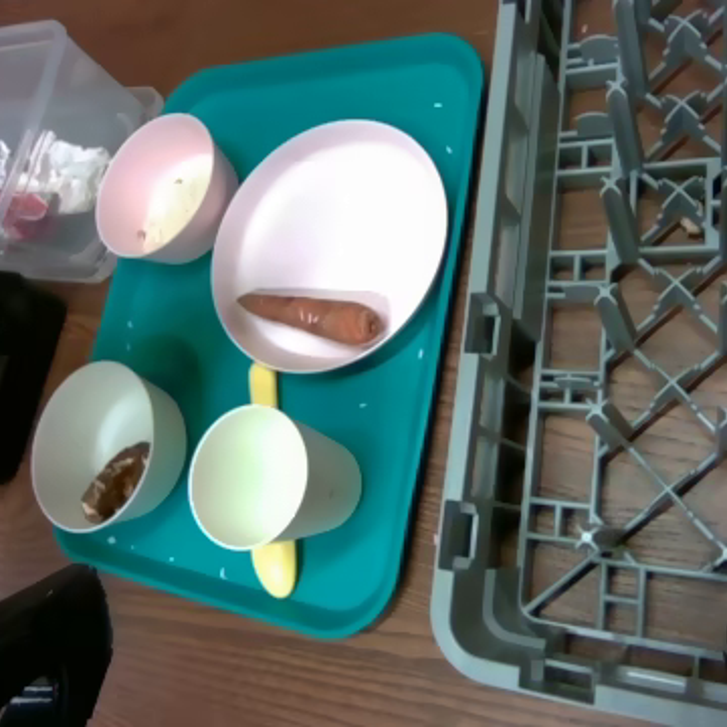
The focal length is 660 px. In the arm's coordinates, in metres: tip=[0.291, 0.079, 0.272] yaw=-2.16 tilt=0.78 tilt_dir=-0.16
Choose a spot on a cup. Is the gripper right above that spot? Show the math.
Cup: at (273, 487)
Going straight down, the gripper lands at: (619, 559)
Error right in the picture ≈ -0.177 m
Error up in the picture ≈ 0.036 m
Picture right, in the arm's axes = (cos(yaw), sin(yaw)) = (cos(-2.16), sin(-2.16)) = (-0.556, -0.831)
Picture up, in the arm's axes = (-sin(yaw), cos(yaw)) = (0.831, -0.556)
Move = error right · picture right + error up · picture up = -0.177 · (-0.556, -0.831) + 0.036 · (0.831, -0.556) = (0.128, 0.127) m
New position = tip + move = (0.291, 0.079) + (0.128, 0.127) = (0.419, 0.206) m
Distance to move = √(0.128² + 0.127²) = 0.180 m
Lined up (within 0.02 m)? 0.180 ≥ 0.02, so no
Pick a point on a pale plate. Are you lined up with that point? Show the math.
Pale plate: at (332, 233)
Going straight down, the gripper lands at: (619, 559)
Error right in the picture ≈ -0.185 m
Error up in the picture ≈ 0.221 m
Picture right, in the arm's axes = (cos(yaw), sin(yaw)) = (cos(-2.16), sin(-2.16)) = (-0.556, -0.831)
Picture up, in the arm's axes = (-sin(yaw), cos(yaw)) = (0.831, -0.556)
Move = error right · picture right + error up · picture up = -0.185 · (-0.556, -0.831) + 0.221 · (0.831, -0.556) = (0.287, 0.031) m
New position = tip + move = (0.291, 0.079) + (0.287, 0.031) = (0.578, 0.110) m
Distance to move = √(0.287² + 0.031²) = 0.289 m
Lined up (within 0.02 m)? 0.289 ≥ 0.02, so no
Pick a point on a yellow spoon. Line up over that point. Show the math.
Yellow spoon: at (277, 568)
Going straight down, the gripper lands at: (619, 559)
Error right in the picture ≈ -0.209 m
Error up in the picture ≈ -0.009 m
Picture right, in the arm's axes = (cos(yaw), sin(yaw)) = (cos(-2.16), sin(-2.16)) = (-0.556, -0.831)
Picture up, in the arm's axes = (-sin(yaw), cos(yaw)) = (0.831, -0.556)
Move = error right · picture right + error up · picture up = -0.209 · (-0.556, -0.831) + (-0.009) · (0.831, -0.556) = (0.109, 0.179) m
New position = tip + move = (0.291, 0.079) + (0.109, 0.179) = (0.400, 0.258) m
Distance to move = √(0.109² + 0.179²) = 0.210 m
Lined up before the move (within 0.02 m)? 0.210 ≥ 0.02, so no
